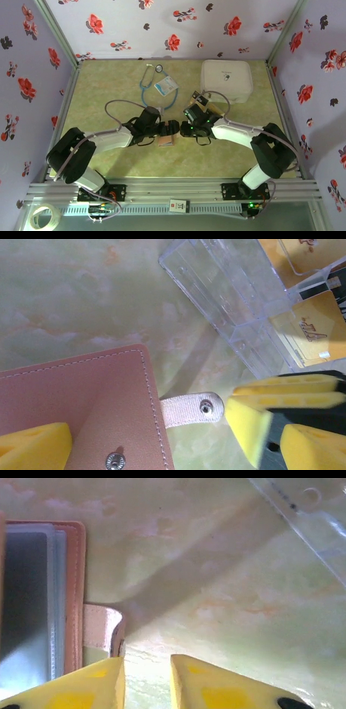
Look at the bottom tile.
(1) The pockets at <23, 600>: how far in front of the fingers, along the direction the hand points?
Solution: 2.2 in
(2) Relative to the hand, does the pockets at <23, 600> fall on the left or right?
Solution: Left
